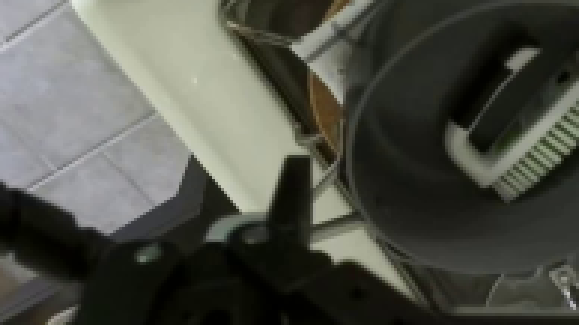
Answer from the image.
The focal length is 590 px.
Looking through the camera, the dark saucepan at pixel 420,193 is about 14.6 in away.
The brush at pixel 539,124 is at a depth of 12.8 in.
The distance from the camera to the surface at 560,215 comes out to 13.5 in.
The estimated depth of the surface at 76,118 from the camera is 57.3 in.
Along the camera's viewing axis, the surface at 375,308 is 3.5 in out.
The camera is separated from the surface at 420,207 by 14.2 in.
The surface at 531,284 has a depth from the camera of 20.3 in.
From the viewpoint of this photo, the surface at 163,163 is 59.3 in away.
